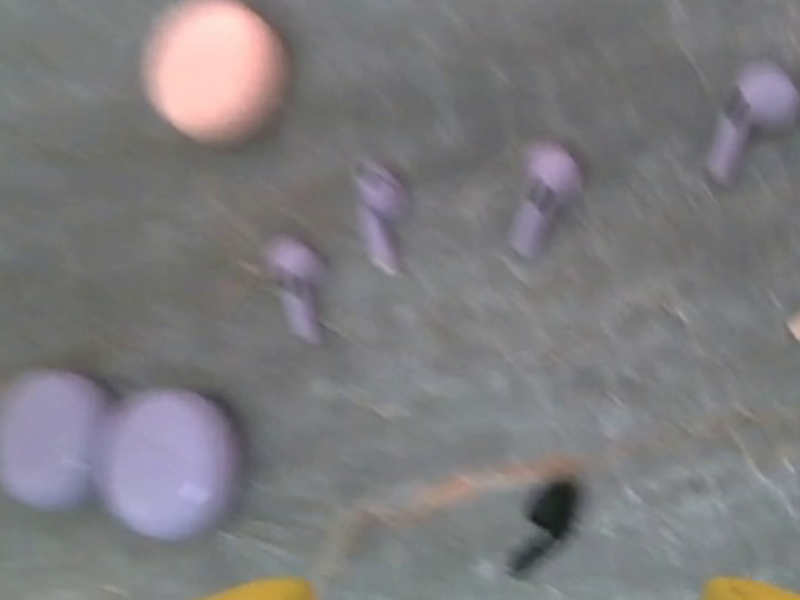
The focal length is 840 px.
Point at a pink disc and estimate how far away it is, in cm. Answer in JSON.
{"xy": [211, 67], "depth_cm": 28.6}
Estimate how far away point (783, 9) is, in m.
0.238
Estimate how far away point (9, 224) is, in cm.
34.1
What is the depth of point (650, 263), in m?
0.243
